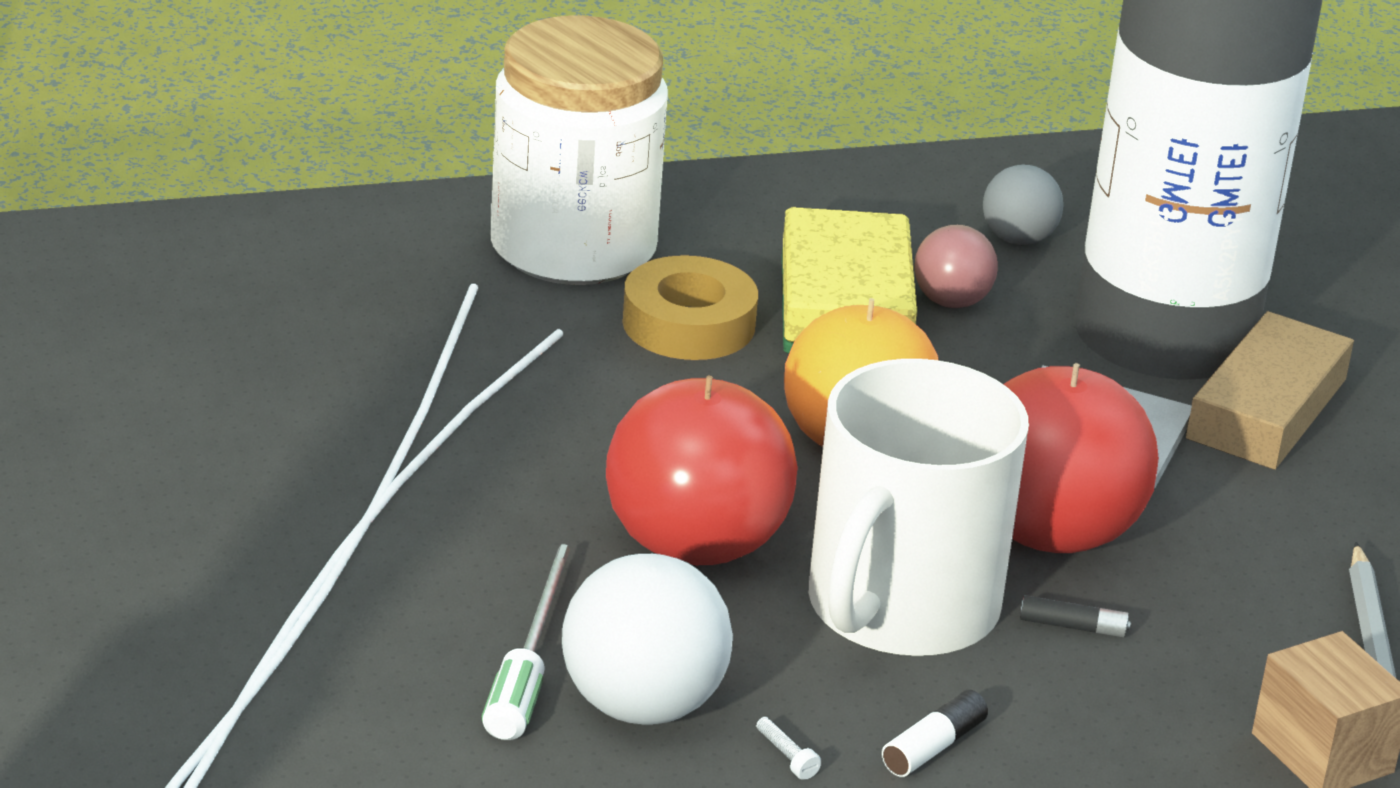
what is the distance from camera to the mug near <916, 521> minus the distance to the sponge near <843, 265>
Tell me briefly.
-0.24 m.
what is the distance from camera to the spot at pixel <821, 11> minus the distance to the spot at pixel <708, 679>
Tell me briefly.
2.00 m.
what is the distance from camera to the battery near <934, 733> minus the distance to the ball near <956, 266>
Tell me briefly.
-0.27 m.
